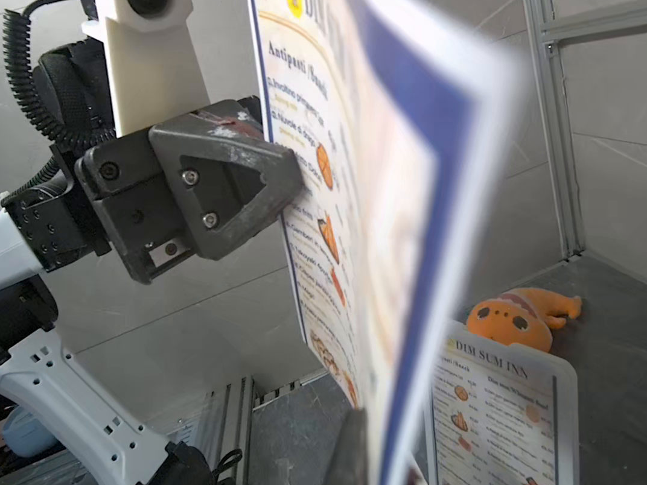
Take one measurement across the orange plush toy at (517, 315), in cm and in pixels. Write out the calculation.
Physical size ~ 15.0 cm
Endpoints: (473, 307), (564, 324)
Apparent size = sqrt((564 - 473)**2 + (324 - 307)**2) = 93 px
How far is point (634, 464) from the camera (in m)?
0.445
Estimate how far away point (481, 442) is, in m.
0.402
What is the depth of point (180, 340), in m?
0.757
